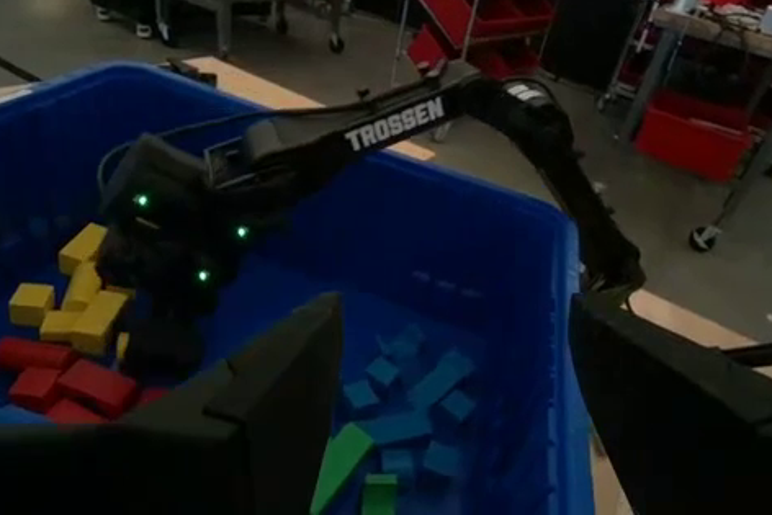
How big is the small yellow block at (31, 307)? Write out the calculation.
Actual span ~ 4.3 cm
Edge pixels: (31, 283), (31, 326)
Span in the image = 326 - 283 = 43 px
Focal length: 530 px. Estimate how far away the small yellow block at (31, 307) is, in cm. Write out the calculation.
Distance from the camera = focal length * actual span / span in the image = 530 * 4.3 / 43 = 53.0 cm
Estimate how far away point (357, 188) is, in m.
0.621
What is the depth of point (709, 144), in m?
2.484
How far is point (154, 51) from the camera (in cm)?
323.4
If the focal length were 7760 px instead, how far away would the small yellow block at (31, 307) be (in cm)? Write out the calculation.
Distance from the camera = focal length * actual span / span in the image = 7760 * 4.3 / 43 = 776.0 cm
